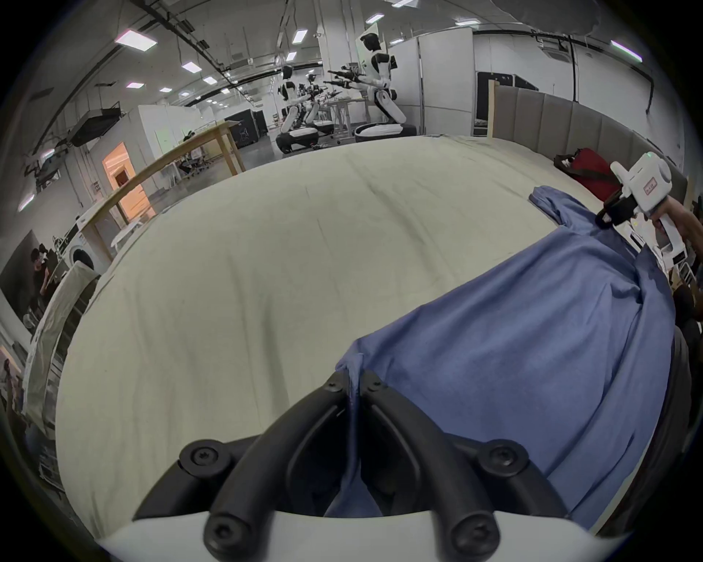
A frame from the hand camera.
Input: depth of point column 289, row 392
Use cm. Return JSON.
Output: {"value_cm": 13.3}
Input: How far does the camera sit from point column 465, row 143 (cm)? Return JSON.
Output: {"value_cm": 65.6}
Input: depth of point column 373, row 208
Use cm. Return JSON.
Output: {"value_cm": 29.7}
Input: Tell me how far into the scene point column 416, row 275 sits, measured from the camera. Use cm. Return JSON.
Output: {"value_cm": 19.4}
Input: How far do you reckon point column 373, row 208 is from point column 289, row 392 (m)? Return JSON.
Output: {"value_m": 0.263}
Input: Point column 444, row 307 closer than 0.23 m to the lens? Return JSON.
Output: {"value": true}
